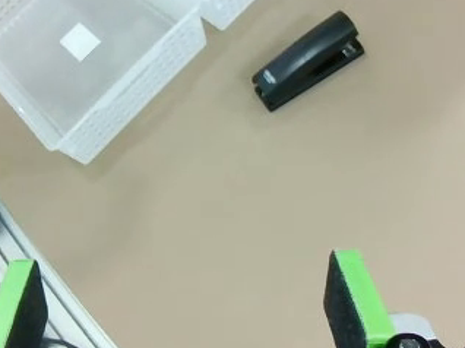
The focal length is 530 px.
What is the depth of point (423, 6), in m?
0.53
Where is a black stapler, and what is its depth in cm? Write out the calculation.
Location: (328, 47)
Endpoints: (257, 94), (355, 29)
Size in pixels = sqrt((355 - 257)^2 + (94 - 29)^2) = 118 px
Actual size ≈ 11.6 cm
Distance from the camera = focal length * actual size / size in pixels = 530 * 11.6 / 118 = 52.1 cm
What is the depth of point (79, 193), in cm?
55.7
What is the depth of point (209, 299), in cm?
46.7
